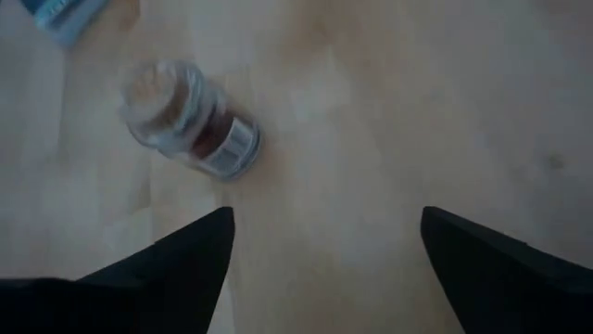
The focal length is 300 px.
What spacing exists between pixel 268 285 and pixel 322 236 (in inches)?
1.32

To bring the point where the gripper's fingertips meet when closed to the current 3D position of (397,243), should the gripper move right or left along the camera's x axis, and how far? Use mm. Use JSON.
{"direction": "right", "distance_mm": 29}

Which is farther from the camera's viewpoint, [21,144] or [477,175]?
[21,144]

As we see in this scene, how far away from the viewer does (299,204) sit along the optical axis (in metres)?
0.143

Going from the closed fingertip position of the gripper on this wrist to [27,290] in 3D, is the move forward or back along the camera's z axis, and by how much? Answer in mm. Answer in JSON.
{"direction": "back", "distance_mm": 75}

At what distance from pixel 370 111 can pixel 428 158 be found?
1.37 inches

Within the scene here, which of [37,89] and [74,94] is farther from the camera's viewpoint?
[37,89]

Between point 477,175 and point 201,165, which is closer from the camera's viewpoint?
point 477,175

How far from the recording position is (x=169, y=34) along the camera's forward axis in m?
0.219

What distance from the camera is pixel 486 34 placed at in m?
0.134

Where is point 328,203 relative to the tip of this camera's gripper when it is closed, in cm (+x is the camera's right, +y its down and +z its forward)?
(0.3, -0.2, 2.8)

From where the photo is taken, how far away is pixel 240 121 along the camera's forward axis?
14.2 cm

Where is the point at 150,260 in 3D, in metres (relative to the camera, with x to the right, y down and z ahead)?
(-0.033, 0.020, 0.066)

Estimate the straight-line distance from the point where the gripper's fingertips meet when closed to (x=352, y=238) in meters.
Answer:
0.026

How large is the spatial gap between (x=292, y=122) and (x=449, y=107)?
74mm

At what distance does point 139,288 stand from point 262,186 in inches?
3.89

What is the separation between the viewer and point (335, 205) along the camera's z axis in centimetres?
13.6

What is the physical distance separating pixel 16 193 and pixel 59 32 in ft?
0.461

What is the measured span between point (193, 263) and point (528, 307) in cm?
7.6

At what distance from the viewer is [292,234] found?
0.458ft

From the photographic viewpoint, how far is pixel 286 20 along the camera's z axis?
18.0 cm

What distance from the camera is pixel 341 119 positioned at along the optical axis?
0.148 m

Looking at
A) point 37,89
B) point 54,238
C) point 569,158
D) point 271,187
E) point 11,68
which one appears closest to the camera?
point 569,158

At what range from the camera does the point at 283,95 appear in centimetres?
16.5

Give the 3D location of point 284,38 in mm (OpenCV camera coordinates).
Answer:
(-8, -76, 177)

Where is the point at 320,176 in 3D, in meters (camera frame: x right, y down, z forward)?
(0.010, 0.004, 0.143)

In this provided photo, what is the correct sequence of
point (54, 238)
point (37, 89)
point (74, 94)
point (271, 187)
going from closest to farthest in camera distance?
point (271, 187)
point (54, 238)
point (74, 94)
point (37, 89)
